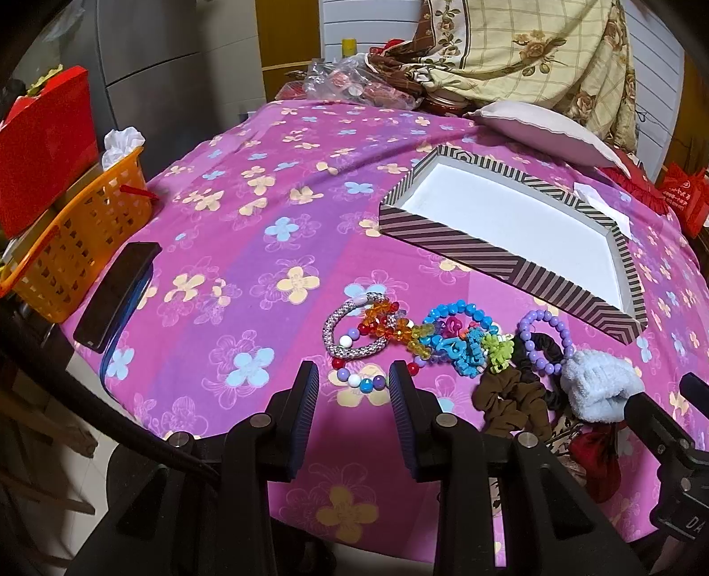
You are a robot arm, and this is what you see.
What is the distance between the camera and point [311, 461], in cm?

15.4 cm

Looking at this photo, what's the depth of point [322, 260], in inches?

10.7 in

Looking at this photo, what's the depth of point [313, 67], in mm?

671 mm

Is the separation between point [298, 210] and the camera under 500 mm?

yep

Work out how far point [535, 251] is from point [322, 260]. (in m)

0.254 m

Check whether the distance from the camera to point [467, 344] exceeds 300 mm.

nope

